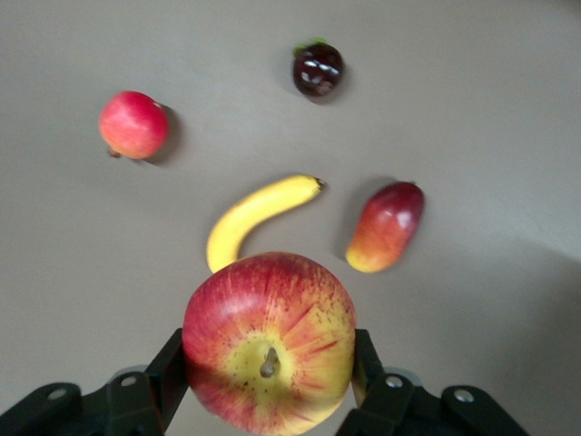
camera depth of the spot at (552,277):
43.9 cm
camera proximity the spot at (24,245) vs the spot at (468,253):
The spot at (468,253)
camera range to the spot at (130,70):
46.3 cm
